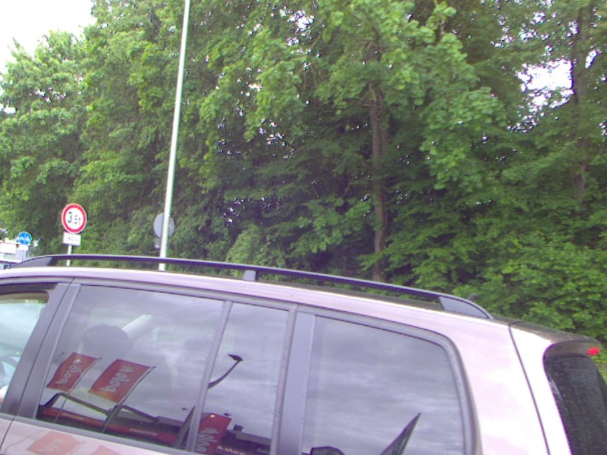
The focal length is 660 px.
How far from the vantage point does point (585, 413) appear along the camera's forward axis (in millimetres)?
1551

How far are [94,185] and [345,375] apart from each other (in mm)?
29446

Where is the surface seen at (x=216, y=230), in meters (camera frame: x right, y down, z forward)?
(-2.93, 0.11, 21.93)

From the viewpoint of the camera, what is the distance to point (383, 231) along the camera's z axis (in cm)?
1873

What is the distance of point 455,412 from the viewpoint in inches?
112

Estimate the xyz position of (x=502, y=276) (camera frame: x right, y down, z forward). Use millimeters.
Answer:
(5307, 1300, 18257)

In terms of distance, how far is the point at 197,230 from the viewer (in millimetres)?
23541

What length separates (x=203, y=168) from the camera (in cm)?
2034

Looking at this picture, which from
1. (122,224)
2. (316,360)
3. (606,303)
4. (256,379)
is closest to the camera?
(316,360)

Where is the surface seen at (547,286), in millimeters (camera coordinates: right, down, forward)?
(5330, 1273, 14975)

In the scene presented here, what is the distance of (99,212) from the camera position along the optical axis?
1160 inches

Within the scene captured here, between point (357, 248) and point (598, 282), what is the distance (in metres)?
8.18

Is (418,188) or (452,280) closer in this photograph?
(418,188)

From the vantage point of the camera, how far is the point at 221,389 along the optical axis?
9.92ft

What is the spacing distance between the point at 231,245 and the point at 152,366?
67.1 feet

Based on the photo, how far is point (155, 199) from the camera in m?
24.3

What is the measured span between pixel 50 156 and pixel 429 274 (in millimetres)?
27410

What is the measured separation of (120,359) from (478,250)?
628 inches

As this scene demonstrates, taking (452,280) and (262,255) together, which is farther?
(262,255)

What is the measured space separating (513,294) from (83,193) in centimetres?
2023

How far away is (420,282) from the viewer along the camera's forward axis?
56.4 ft

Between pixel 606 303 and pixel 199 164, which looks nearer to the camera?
pixel 606 303

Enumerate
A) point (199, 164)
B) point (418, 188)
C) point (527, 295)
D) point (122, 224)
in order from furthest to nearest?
1. point (122, 224)
2. point (199, 164)
3. point (418, 188)
4. point (527, 295)
